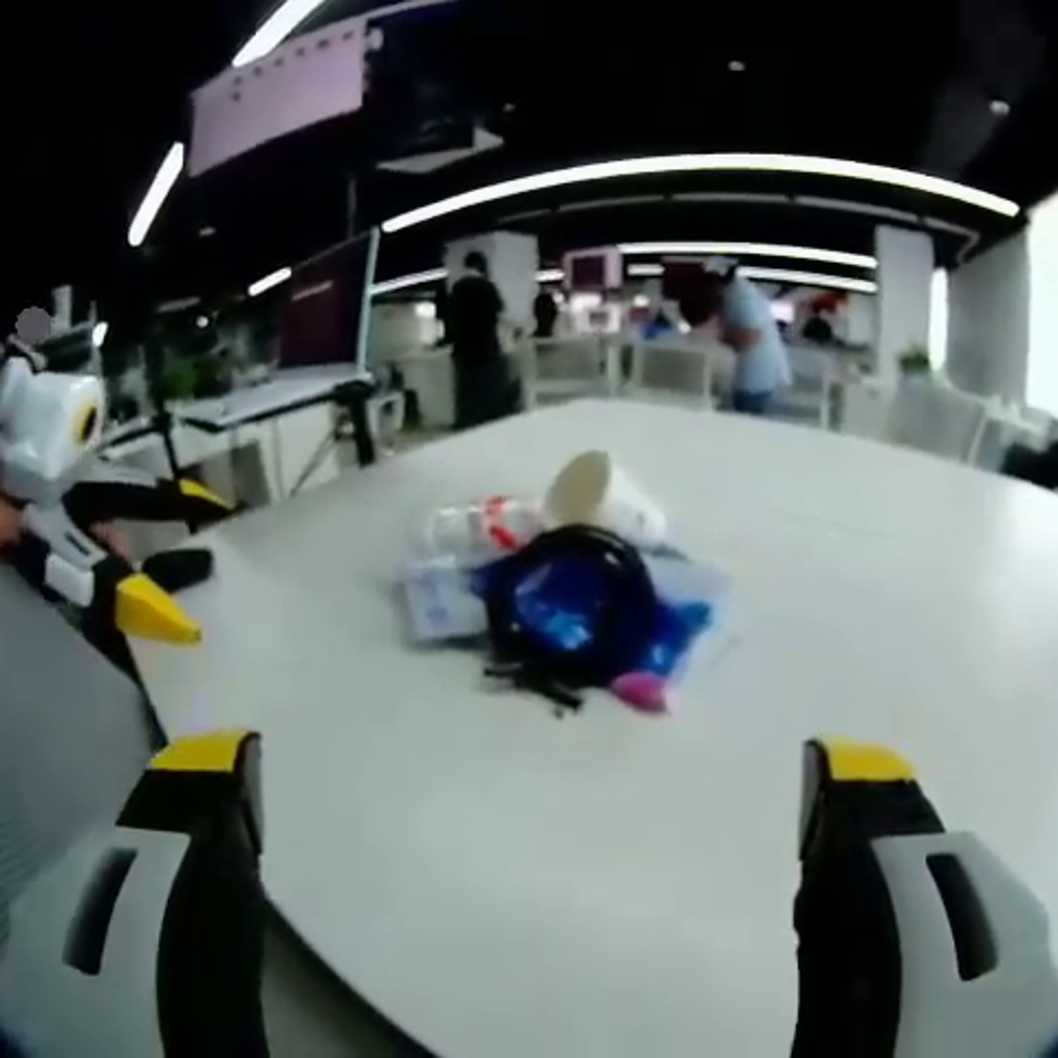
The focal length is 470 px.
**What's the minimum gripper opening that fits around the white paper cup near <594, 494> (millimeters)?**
It's about 46 mm across.

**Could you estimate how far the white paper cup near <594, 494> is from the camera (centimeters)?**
The camera is 32.9 cm from the white paper cup near <594, 494>.

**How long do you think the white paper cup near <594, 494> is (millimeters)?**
It comes to about 90 mm.

